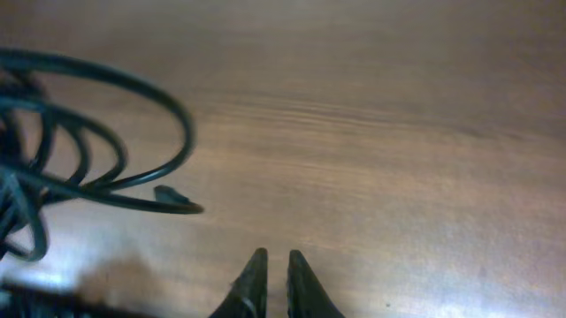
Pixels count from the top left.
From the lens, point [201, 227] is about 43 cm away.
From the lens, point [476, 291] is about 35 cm away.
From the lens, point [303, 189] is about 42 cm away.
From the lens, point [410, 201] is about 39 cm away.
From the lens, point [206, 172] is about 45 cm away.
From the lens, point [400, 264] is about 37 cm away.
